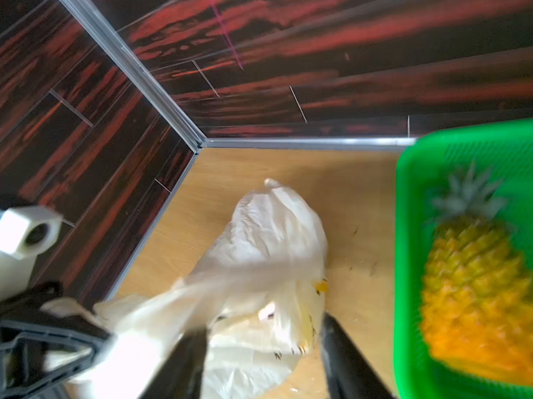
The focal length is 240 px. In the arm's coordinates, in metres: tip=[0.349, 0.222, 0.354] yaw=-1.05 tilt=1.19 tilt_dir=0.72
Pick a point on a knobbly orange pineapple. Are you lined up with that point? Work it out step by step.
Knobbly orange pineapple: at (479, 290)
Where the gripper would land if lowered straight down: (367, 386)
Gap right in the picture ≈ 0.142 m
Gap up in the picture ≈ 0.068 m
Picture right, in the arm's axes = (cos(yaw), sin(yaw)) = (cos(-1.05), sin(-1.05)) = (0.498, -0.867)
Picture up, in the arm's axes = (-sin(yaw), cos(yaw)) = (0.867, 0.498)
Move = gap right × picture right + gap up × picture up = 0.142 × (0.498, -0.867) + 0.068 × (0.867, 0.498) = (0.130, -0.089) m
Goal = tip + move = (0.349, 0.222) + (0.130, -0.089) = (0.479, 0.133) m
Length of the move = √(0.130² + (-0.089)²) = 0.158 m
Lined up (within 0.02 m)? 0.158 ≥ 0.02, so no
